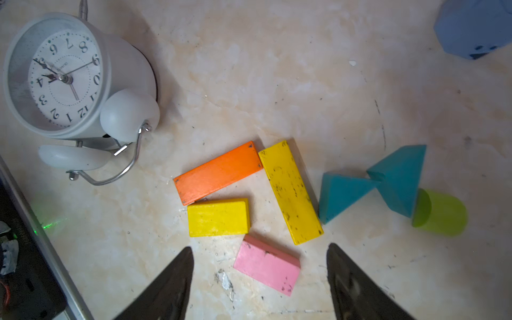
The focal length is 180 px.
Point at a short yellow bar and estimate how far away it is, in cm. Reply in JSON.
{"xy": [219, 217], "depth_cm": 17.7}
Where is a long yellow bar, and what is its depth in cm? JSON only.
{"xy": [291, 192], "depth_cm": 17.0}
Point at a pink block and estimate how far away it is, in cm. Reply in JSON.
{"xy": [266, 264], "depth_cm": 17.2}
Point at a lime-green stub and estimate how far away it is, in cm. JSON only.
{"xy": [440, 212], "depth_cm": 15.5}
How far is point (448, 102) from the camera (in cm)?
17.0
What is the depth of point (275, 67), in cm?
18.9
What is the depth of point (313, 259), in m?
0.181
